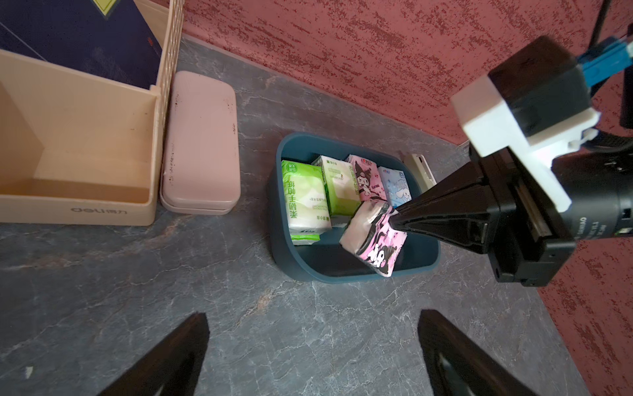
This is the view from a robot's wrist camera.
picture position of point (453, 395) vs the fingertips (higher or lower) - Lower.
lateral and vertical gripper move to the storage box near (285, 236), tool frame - Left: 1.0 in; down: 1.2 in.
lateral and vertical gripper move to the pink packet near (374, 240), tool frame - Right: 2.1 in; down: 1.3 in.
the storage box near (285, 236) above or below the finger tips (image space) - Above.
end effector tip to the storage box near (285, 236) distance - 4.2 in.
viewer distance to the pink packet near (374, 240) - 7.8 in.
